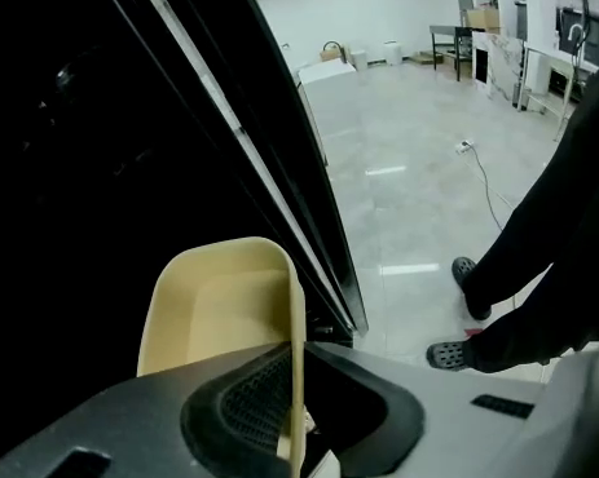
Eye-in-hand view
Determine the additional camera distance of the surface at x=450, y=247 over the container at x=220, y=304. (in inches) 27.5 inches
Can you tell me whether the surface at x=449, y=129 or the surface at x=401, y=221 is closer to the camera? the surface at x=401, y=221
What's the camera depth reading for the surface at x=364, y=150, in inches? 61.5 inches
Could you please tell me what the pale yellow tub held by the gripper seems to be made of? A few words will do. Plastic, it seems
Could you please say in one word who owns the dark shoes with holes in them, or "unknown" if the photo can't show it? Unknown
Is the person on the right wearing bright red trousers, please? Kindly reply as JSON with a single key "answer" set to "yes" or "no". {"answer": "no"}
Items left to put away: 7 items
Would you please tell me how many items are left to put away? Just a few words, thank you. 7 items
